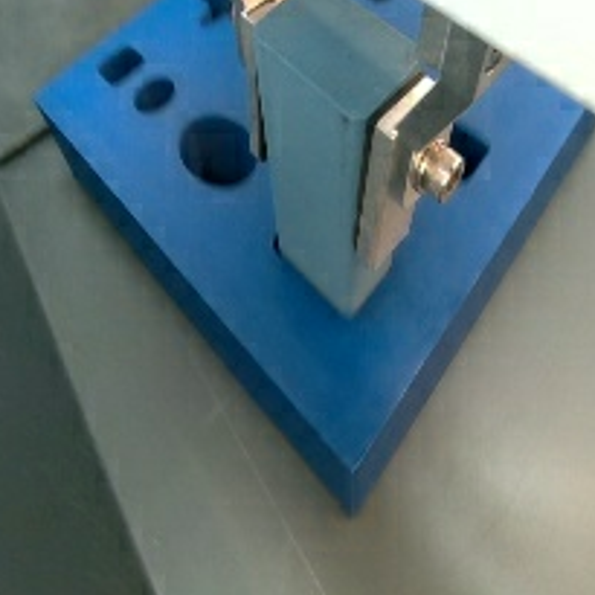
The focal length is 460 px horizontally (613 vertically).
The estimated depth of the point at 535,224 from the camera is 22.9 centimeters.
From where the picture was taken, the point at 224,216 is about 20.2 centimeters away.
In the real scene, the point at 428,367 and the point at 149,428 are separated by 12.5 centimeters, point to point.
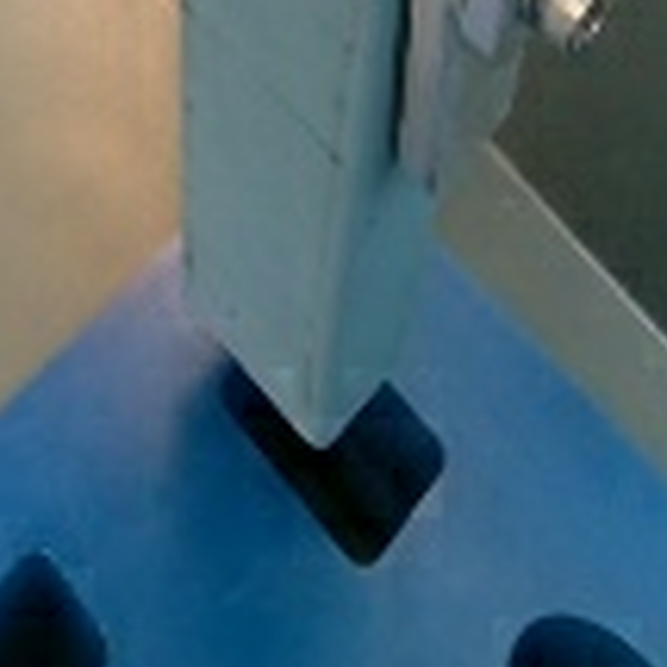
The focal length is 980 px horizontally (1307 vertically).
The estimated depth of the point at 495,21 from the camera is 10.7 centimeters.
From where the picture was taken, the point at 283,59 is about 12.8 centimeters away.
In the real scene, the point at 302,551 and the point at 638,551 are separated by 6.8 centimeters, point to point.
